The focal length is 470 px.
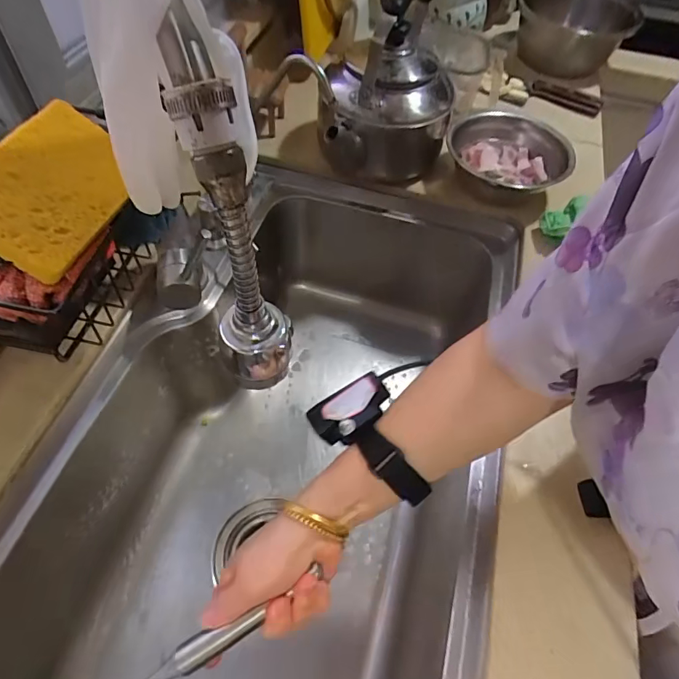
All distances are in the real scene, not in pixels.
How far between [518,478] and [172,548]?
1.429ft

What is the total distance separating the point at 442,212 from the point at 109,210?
48.7 centimetres

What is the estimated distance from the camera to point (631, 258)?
23.6 cm

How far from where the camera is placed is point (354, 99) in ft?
1.891

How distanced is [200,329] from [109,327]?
4.39 inches

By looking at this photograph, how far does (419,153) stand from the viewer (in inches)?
24.55

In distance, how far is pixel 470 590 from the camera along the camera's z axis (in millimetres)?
413

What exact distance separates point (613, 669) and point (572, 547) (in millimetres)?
85

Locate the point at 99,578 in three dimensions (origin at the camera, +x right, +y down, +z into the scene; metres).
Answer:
(-0.290, 0.288, 0.568)

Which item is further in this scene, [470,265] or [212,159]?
[470,265]

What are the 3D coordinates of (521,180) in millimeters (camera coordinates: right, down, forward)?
(257, -226, 664)

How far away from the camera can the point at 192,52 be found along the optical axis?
0.196 metres

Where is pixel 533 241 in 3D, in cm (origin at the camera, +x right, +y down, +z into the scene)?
(25.5, -12.9, 62.0)

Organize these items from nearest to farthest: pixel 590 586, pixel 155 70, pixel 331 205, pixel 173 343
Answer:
pixel 155 70
pixel 590 586
pixel 173 343
pixel 331 205

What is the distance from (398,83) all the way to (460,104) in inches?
7.59

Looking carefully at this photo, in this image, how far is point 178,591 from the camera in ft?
1.941

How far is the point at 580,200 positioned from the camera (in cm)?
59.5

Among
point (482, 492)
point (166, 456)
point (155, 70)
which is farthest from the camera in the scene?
point (166, 456)

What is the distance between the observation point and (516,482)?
43.4cm

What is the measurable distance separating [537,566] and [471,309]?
40.6 centimetres

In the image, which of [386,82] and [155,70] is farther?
[386,82]

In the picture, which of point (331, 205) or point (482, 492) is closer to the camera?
point (482, 492)

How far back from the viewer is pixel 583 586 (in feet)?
1.268
